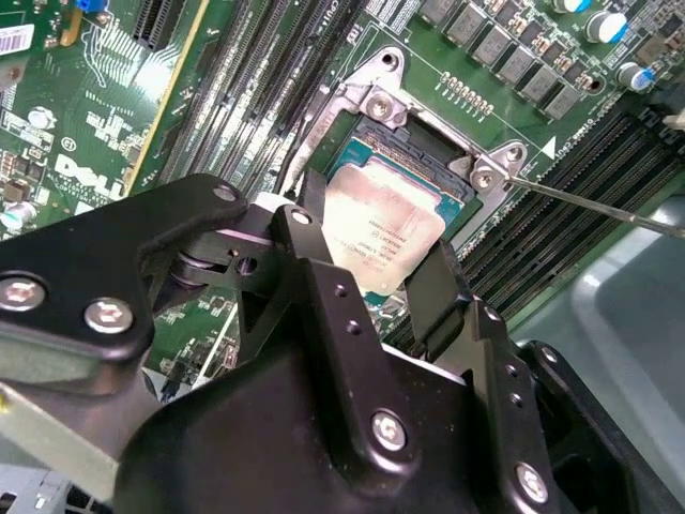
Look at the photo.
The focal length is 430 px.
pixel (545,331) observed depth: 186 millimeters
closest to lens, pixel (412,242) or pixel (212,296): Pixel (412,242)
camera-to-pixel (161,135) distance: 129 millimeters
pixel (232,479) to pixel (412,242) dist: 112 millimeters
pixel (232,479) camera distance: 54 millimeters
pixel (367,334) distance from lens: 80 millimeters
